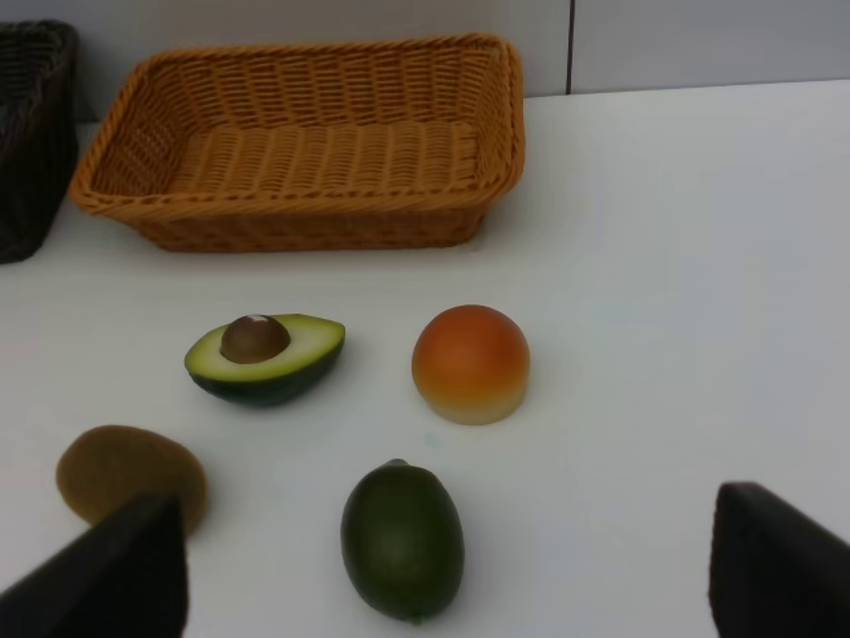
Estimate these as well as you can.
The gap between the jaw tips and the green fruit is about 0.240m.
